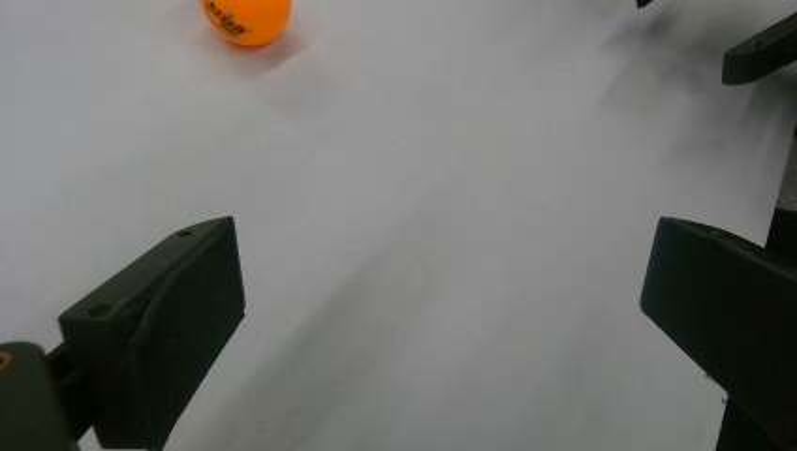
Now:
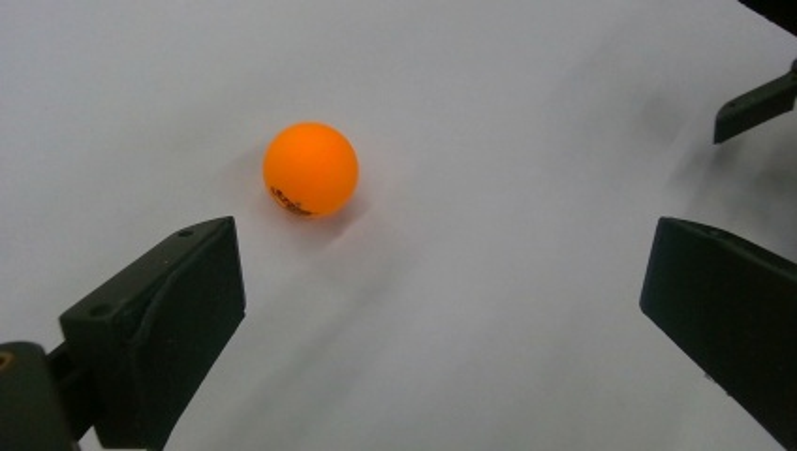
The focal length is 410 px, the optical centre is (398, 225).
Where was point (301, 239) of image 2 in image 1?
[242, 69]
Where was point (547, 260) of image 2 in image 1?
[479, 97]
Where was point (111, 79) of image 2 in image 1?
out of view
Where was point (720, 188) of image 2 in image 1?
[651, 54]
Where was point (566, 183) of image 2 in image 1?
[500, 40]
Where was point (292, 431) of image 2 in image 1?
[228, 212]
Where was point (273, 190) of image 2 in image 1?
[206, 4]
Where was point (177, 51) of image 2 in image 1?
out of view
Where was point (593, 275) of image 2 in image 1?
[523, 111]
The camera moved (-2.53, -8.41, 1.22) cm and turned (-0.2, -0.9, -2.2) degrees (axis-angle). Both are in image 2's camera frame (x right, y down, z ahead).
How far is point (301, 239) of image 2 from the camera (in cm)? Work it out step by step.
Same point in image 1: (242, 69)
Lens distortion: small
With the camera's turn undone = (242, 69) rotated by (0.2, 0.9, 2.2) degrees = (255, 63)
Parallax in y = 63 - 239 = -176 px
Pixels from centre = 63 - 225 = -162 px
Depth = (focal length · move down - pixels from centre · move ahead) / parallax = (410 · (-8.41) - (-162) · 1.22) / (-176) = (-3448.1 - (-197.64)) / (-176) = -3250.46 / (-176) = 18.5 cm
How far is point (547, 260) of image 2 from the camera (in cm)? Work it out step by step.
Same point in image 1: (479, 97)
Lens distortion: small
With the camera's turn undone = (479, 97) rotated by (0.2, 0.9, 2.2) degrees = (491, 98)
Parallax in y = 98 - 260 = -162 px
Pixels from centre = 98 - 225 = -127 px
Depth = (focal length · move down - pixels from centre · move ahead) / parallax = (410 · (-8.41) - (-127) · 1.22) / (-162) = (-3448.1 - (-154.94)) / (-162) = -3293.16 / (-162) = 20.3 cm
